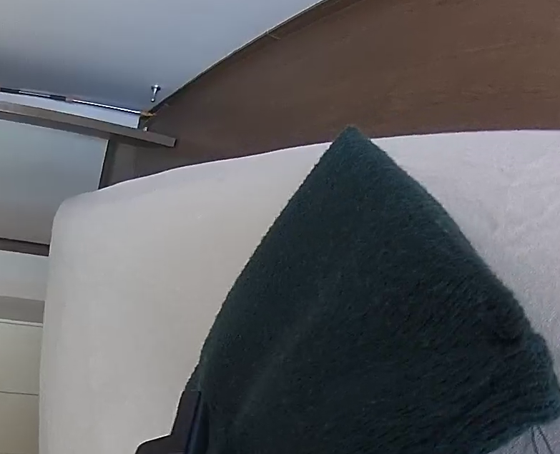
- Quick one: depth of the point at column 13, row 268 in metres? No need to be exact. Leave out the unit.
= 2.5
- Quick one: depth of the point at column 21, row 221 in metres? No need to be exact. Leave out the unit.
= 3.2
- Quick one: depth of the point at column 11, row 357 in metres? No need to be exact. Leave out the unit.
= 2.2
